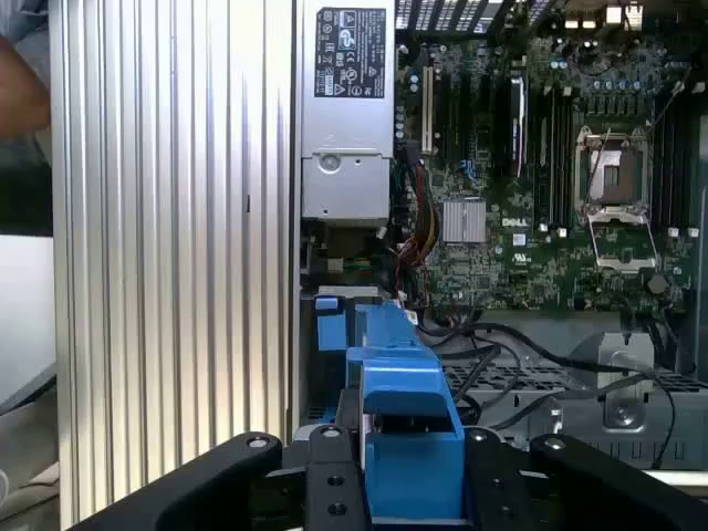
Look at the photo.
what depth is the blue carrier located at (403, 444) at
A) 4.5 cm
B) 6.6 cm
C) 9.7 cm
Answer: C
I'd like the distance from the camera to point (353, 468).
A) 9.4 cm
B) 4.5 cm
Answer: A
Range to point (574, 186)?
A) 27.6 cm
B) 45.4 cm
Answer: B
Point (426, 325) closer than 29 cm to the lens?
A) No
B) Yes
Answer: A
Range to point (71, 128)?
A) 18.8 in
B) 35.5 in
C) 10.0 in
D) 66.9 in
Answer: A
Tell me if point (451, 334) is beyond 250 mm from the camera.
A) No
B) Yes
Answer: B
